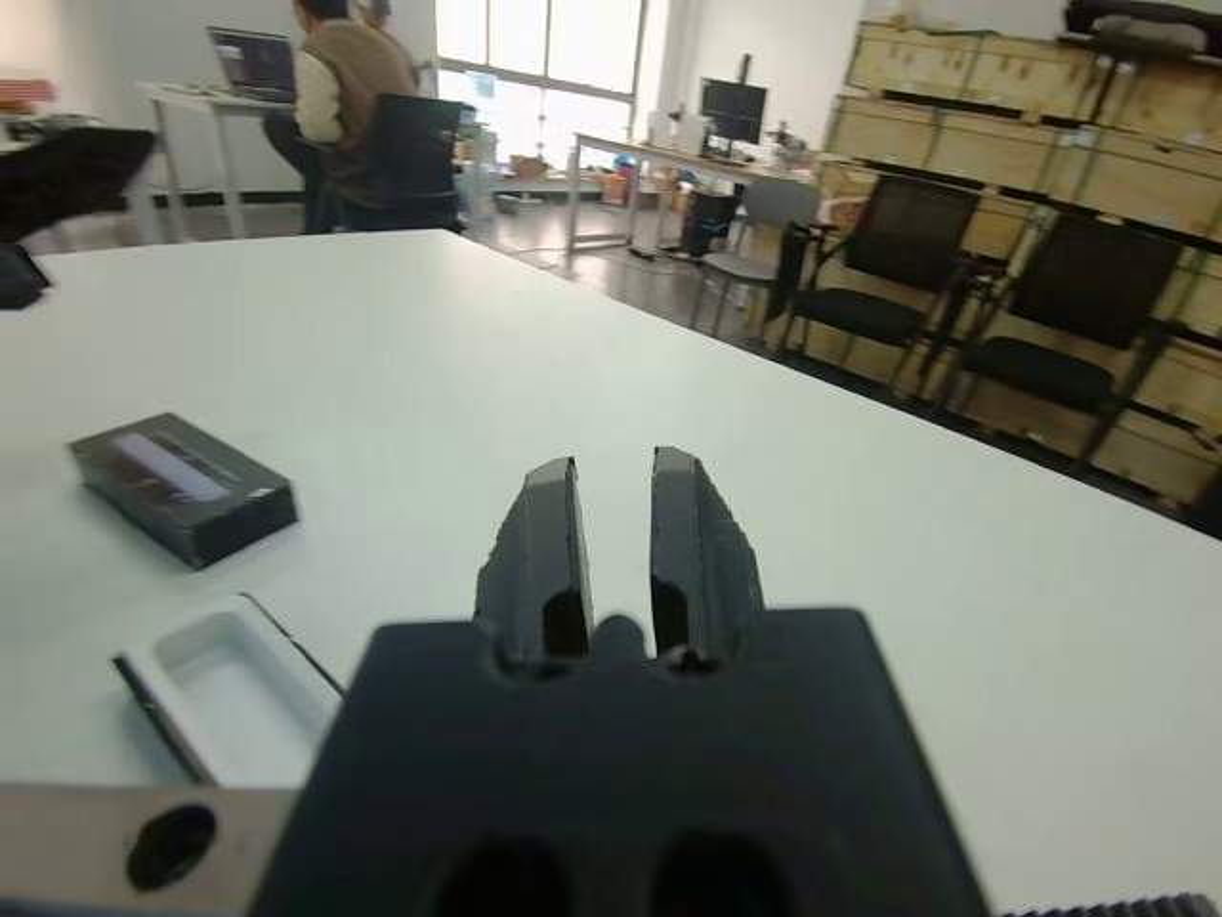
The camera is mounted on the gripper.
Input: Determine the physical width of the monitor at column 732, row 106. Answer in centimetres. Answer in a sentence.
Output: My estimate is 37 cm.
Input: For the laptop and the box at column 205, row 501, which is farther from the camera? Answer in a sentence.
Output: The laptop is deeper.
